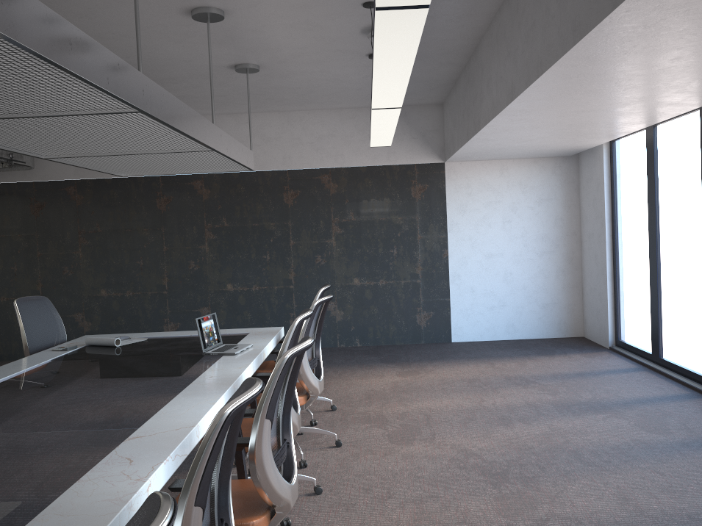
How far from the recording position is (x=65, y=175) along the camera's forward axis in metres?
9.25

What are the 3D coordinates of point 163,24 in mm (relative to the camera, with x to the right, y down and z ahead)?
(-1504, -1915, 5243)

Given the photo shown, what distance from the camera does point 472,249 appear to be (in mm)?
9160

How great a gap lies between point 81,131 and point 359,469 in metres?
2.85

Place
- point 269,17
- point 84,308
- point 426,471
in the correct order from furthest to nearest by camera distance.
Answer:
point 84,308 → point 269,17 → point 426,471

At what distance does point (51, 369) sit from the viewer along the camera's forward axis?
461cm

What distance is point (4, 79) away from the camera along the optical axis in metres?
2.73

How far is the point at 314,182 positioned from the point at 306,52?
3.08m

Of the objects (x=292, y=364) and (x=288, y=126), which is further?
(x=288, y=126)

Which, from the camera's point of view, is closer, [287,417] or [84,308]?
[287,417]

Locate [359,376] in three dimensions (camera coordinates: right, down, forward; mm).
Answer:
(91, 1274, 7319)

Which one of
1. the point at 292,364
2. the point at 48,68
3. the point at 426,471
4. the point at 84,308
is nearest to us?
the point at 48,68

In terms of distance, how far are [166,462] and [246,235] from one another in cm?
678

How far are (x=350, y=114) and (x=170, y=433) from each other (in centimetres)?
684

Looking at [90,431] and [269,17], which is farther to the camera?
[269,17]

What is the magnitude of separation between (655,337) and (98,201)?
7417 mm

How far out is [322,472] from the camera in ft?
14.5

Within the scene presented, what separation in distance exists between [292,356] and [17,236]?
26.5ft

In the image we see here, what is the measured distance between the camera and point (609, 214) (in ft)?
26.6

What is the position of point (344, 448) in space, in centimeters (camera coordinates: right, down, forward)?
(-5, 139, 490)

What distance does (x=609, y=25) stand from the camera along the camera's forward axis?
307cm

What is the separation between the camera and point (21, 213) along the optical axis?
9.29 m

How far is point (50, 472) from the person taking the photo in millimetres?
2526
